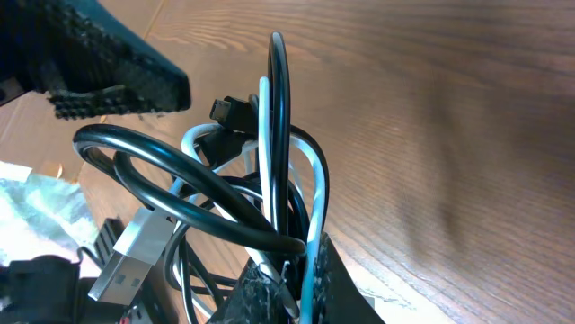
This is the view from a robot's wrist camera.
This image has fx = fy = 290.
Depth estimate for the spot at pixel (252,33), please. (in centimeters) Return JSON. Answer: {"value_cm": 46.7}
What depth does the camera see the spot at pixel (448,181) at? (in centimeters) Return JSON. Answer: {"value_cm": 22.6}
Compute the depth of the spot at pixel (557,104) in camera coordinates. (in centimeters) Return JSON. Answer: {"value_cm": 19.8}
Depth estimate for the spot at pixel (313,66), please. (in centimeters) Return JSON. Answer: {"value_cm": 35.8}
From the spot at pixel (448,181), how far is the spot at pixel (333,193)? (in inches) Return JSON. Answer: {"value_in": 4.0}
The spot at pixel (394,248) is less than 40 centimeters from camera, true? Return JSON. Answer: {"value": true}
